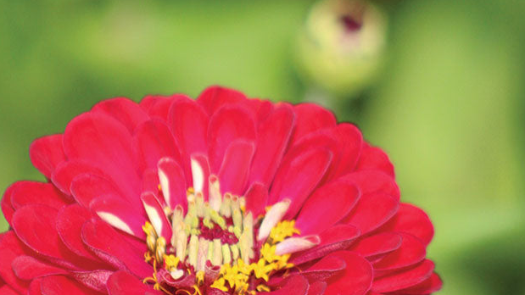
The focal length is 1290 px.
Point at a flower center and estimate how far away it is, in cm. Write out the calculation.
Location: (221, 243)
Endpoints: (147, 243), (296, 240)
Size in pixels = √((296 - 147)² + (243 - 240)²) = 149 px
Actual size ≈ 3.2 cm
Distance = focal length × actual size / size in pixels = 1290 × 3.2 / 149 = 27.7 cm
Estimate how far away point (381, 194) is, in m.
0.260
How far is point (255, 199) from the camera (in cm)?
28.1
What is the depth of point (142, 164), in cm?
27.8
